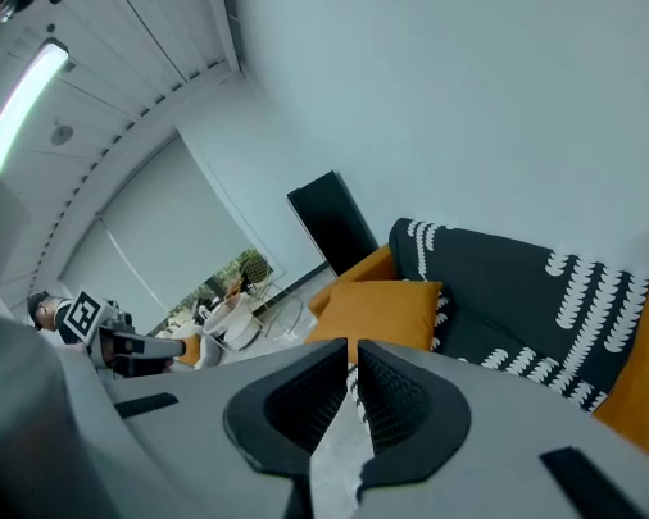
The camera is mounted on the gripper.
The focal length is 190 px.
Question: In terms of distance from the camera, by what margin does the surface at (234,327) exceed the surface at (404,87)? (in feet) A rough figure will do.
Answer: 5 feet

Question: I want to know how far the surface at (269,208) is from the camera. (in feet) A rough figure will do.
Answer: 7 feet

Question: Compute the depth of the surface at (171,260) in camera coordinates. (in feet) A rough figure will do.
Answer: 7 feet

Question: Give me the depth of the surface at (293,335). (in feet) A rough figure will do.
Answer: 6 feet

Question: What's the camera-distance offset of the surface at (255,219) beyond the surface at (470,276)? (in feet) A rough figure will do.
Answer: 5 feet

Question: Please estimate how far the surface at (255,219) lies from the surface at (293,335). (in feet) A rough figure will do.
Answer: 4 feet

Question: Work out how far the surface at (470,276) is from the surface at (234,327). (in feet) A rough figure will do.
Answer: 7 feet

